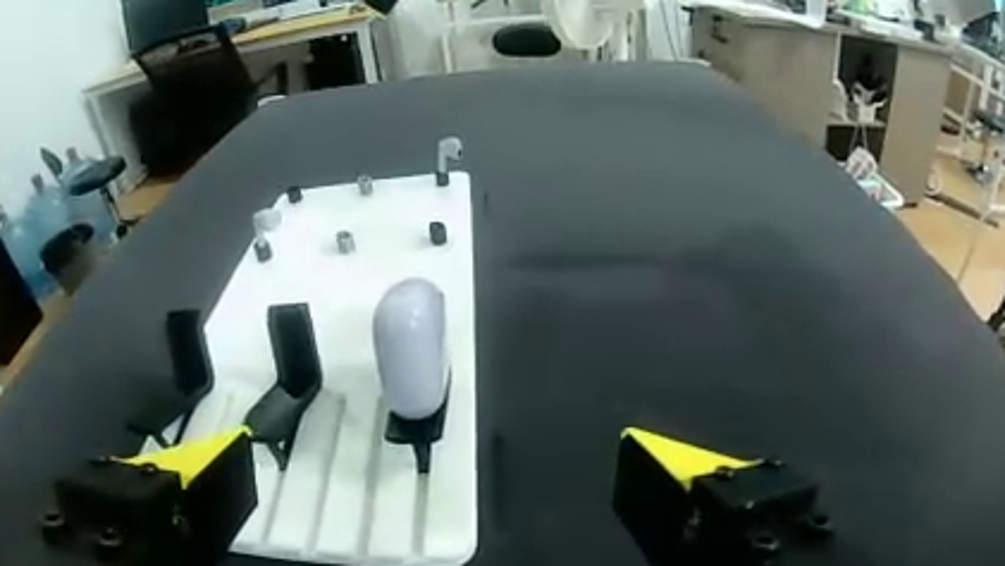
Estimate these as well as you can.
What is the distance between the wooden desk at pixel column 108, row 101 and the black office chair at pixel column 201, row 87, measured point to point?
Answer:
About 118.5 centimeters
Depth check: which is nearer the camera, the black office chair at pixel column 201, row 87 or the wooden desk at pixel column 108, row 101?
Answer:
The black office chair
